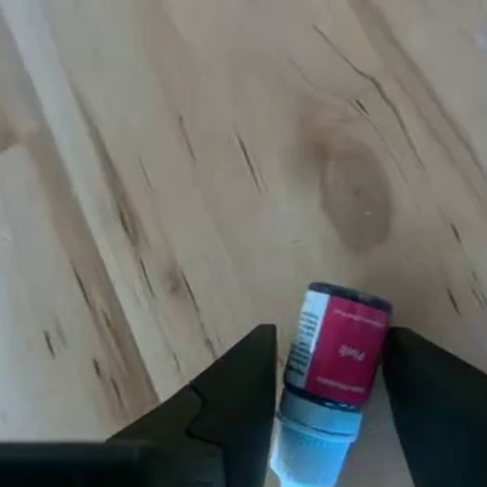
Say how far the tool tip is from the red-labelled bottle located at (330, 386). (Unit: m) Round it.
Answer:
about 0.02 m
